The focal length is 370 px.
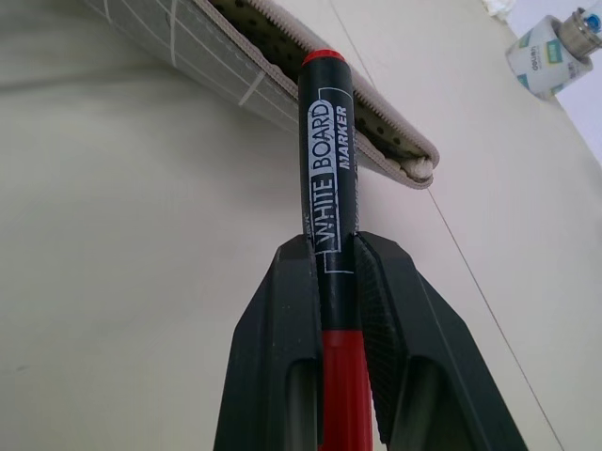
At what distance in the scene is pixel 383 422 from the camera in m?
0.067

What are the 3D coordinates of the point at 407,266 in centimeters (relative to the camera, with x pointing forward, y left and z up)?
(7.5, -2.2, -0.8)

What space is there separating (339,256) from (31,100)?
16.6 centimetres

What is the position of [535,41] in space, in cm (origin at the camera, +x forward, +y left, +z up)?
(46.5, -30.3, 23.4)

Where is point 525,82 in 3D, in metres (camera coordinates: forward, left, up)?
(0.495, -0.308, 0.194)

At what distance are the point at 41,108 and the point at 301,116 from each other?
0.439 feet

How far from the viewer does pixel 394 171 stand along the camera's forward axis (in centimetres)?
15.5

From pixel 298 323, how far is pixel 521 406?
0.835 feet

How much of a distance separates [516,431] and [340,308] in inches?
1.71

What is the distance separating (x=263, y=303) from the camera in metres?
0.070

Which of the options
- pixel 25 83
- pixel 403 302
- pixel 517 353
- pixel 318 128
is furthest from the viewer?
pixel 517 353

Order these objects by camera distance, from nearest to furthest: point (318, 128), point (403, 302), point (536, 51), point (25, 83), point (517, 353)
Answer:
point (403, 302) → point (318, 128) → point (25, 83) → point (517, 353) → point (536, 51)

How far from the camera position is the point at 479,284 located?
0.275 metres

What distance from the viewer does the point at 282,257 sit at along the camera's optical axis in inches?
3.22

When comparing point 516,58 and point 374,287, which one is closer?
point 374,287

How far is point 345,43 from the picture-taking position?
12.95 inches

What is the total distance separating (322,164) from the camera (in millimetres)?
103

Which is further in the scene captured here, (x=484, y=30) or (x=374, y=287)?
(x=484, y=30)

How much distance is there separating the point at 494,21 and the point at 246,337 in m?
0.653

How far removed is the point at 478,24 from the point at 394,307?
23.00 inches

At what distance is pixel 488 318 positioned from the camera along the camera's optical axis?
0.264 m

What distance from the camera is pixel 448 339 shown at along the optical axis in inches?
2.40

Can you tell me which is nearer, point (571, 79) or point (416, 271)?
point (416, 271)
